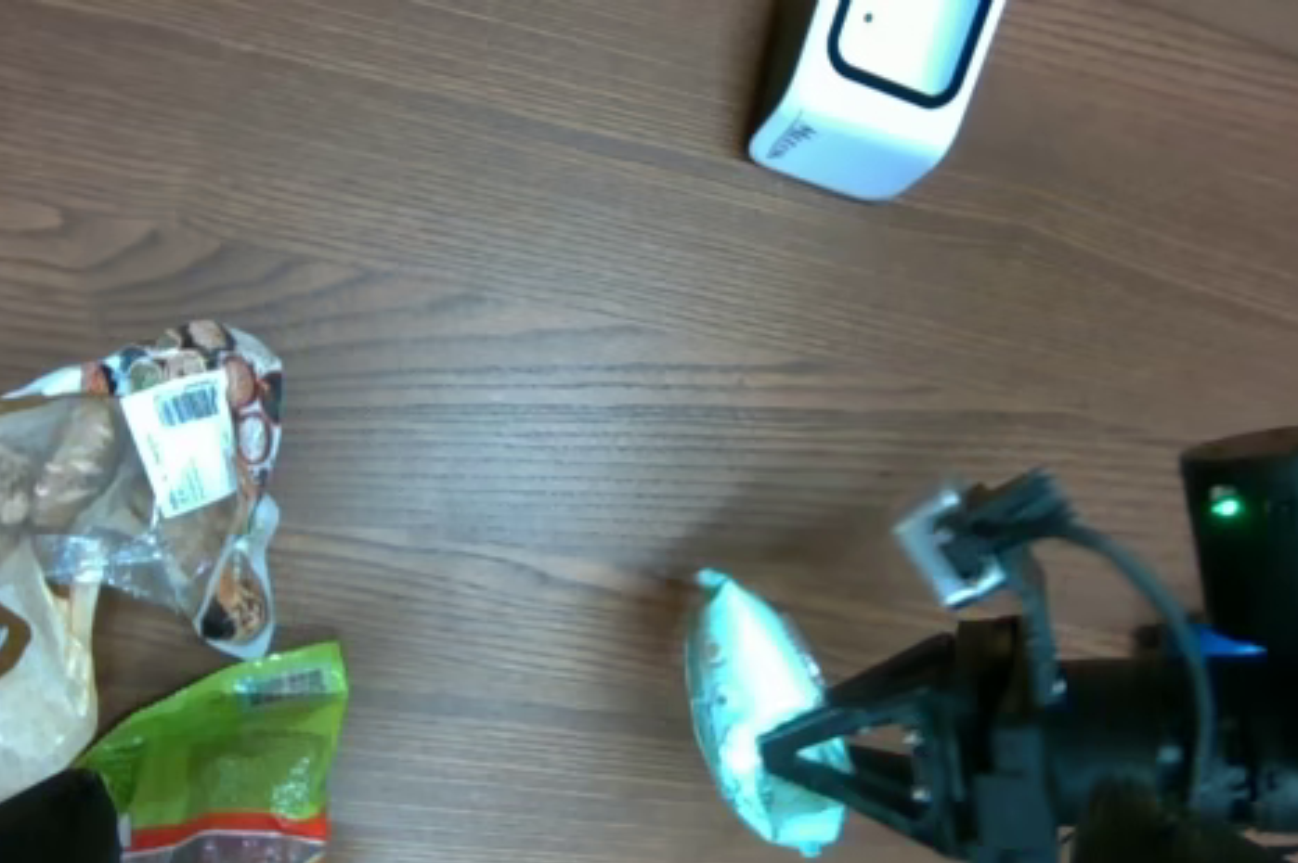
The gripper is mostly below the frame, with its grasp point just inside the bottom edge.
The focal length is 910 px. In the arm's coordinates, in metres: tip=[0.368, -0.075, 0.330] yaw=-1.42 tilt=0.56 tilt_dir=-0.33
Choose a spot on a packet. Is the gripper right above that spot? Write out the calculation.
Packet: pixel (207, 764)
Going straight down, the gripper lands at: (373, 599)
Offset right in the image ≈ -0.068 m
Offset up in the image ≈ -0.064 m
Image right, in the arm's axes = (cos(yaw), sin(yaw)) = (cos(-1.42), sin(-1.42)) = (0.150, -0.989)
Image up, in the arm's axes = (-sin(yaw), cos(yaw)) = (0.989, 0.150)
Move = offset right × image right + offset up × image up = -0.068 × (0.150, -0.989) + (-0.064) × (0.989, 0.150) = (-0.073, 0.058) m
Target = tip + move = (0.368, -0.075) + (-0.073, 0.058) = (0.295, -0.017) m
Distance to move = √((-0.073)² + 0.058²) = 0.093 m
Lined up (within 0.02 m)? 0.093 ≥ 0.02, so no
